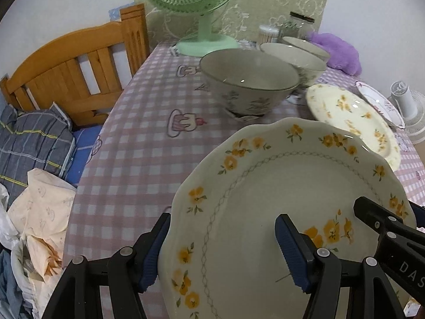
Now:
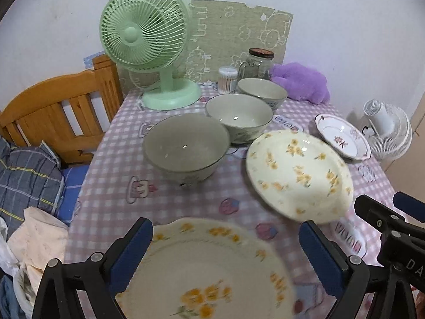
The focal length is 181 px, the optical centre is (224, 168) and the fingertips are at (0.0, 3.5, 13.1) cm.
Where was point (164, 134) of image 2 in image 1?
[222, 59]
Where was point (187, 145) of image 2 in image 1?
[244, 78]
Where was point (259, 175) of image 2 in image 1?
[322, 116]
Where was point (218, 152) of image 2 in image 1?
[282, 86]
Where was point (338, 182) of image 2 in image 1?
[386, 141]
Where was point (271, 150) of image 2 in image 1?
[324, 100]
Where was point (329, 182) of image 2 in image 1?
[377, 140]
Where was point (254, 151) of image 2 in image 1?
[313, 95]
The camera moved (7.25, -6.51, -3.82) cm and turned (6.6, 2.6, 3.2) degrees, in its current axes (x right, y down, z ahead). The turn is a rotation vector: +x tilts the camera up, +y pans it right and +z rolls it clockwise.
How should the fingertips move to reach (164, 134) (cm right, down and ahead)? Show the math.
Match in image 1: (222, 59)
Lens distortion: too large to triangulate
Depth by eye ≈ 27.5 cm
Right of the camera ≈ -9.7 cm
Down from the camera ≈ -5.4 cm
Offset = (right, down, depth) - fingertips = (-9.7, -5.4, 27.5) - (0.0, 3.5, 13.1) = (-9.7, -8.9, 14.4) cm
Between the fingers? no
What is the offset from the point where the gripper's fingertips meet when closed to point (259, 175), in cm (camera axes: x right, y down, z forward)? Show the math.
Match in image 1: (322, 116)
Lens distortion: too large to triangulate
Depth by eye ≈ 27.0 cm
Right of the camera = (x - centre x) × depth / focal length = (259 - 224) × 27.0 / 181 = 5.2 cm
Down from the camera = (y - centre y) × depth / focal length = (175 - 168) × 27.0 / 181 = 1.0 cm
Offset = (right, down, depth) - fingertips = (5.2, 1.0, 27.0) - (0.0, 3.5, 13.1) = (5.2, -2.5, 13.9) cm
Between the fingers? no
